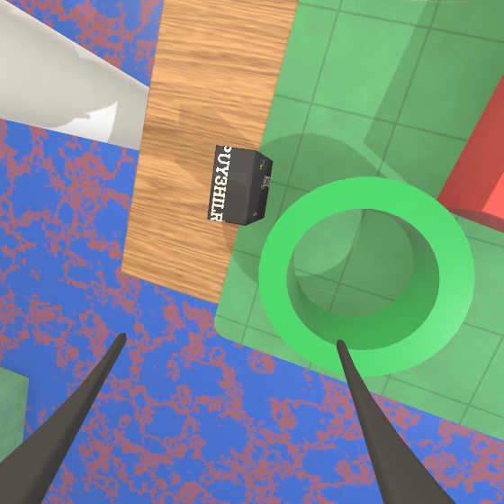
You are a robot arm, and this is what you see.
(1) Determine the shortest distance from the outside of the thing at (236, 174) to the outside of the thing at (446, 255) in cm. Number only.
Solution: 1.2
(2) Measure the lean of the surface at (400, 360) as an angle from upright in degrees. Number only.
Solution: 90
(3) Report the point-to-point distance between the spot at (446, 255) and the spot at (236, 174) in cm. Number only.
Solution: 11.1
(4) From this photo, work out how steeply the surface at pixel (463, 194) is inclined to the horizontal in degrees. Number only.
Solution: 90
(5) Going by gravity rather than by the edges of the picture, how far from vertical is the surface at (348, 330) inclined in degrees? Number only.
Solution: 0
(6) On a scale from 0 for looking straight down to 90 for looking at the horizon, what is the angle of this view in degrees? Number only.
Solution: 16
